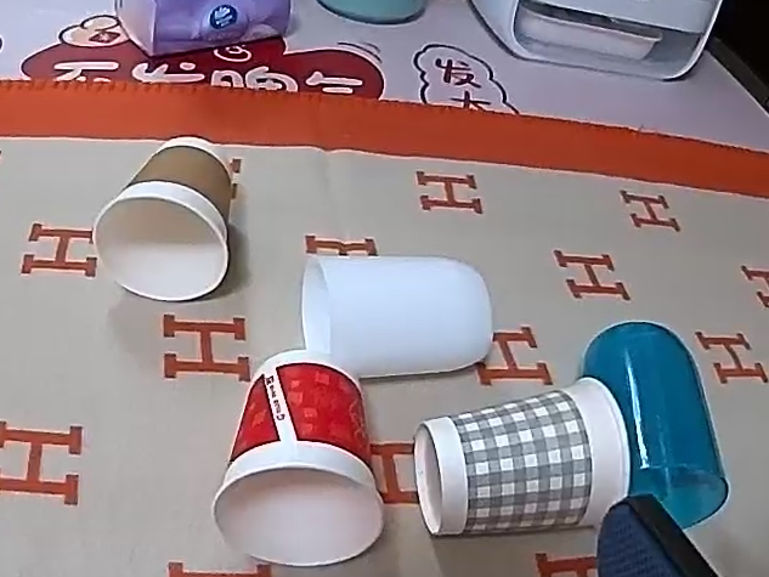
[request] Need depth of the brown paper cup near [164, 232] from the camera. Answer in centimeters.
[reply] approx. 40.7 cm
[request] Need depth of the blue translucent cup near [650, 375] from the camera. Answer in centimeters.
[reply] approx. 34.7 cm
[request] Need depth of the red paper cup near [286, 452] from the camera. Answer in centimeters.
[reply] approx. 28.9 cm
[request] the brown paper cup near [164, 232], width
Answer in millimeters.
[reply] approx. 70 mm
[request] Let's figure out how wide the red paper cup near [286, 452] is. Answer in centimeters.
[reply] approx. 5.9 cm
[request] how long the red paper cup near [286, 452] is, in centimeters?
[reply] approx. 9.2 cm
